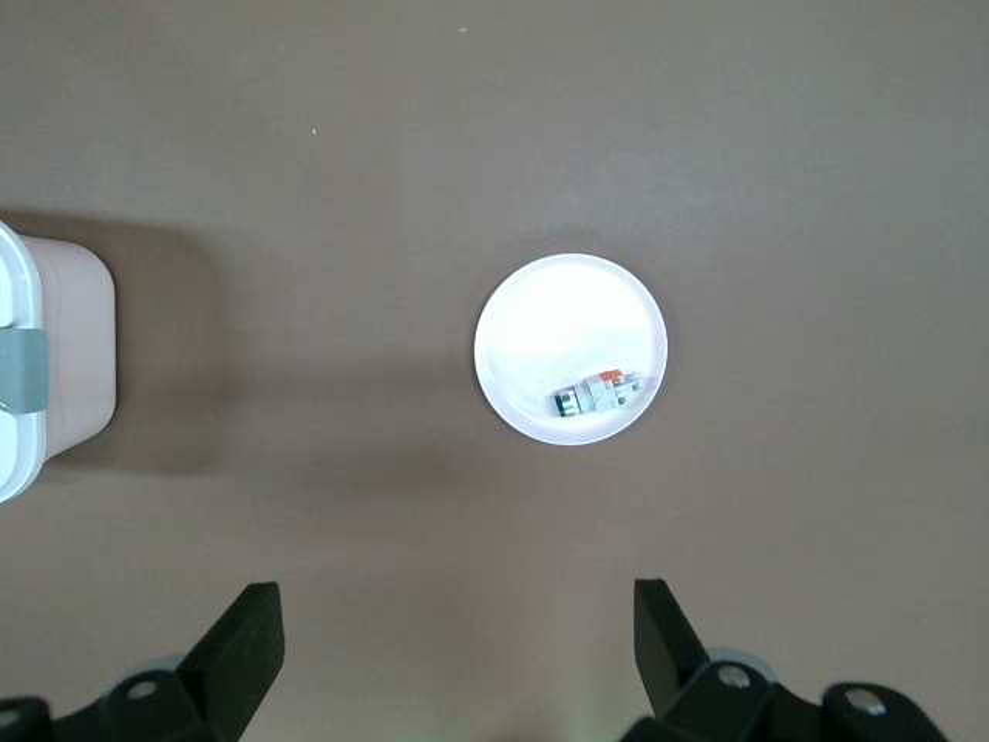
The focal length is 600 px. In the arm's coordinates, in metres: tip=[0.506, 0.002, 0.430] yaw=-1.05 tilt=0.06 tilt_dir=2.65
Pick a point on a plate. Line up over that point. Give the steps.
Plate: pixel (572, 317)
Where the gripper would land: (506, 368)
Error right in the image ≈ 0.064 m
Error up in the image ≈ 0.050 m
Image right, in the arm's axes = (cos(yaw), sin(yaw)) = (cos(-1.05), sin(-1.05)) = (0.498, -0.867)
Image up, in the arm's axes = (-sin(yaw), cos(yaw)) = (0.867, 0.498)
Move = error right × image right + error up × image up = 0.064 × (0.498, -0.867) + 0.050 × (0.867, 0.498) = (0.075, -0.031) m
Target = tip + move = (0.506, 0.002) + (0.075, -0.031) = (0.581, -0.029) m
Distance to move = √(0.075² + (-0.031)²) = 0.081 m
Lined up before moving (within 0.02 m)? 0.081 ≥ 0.02, so no
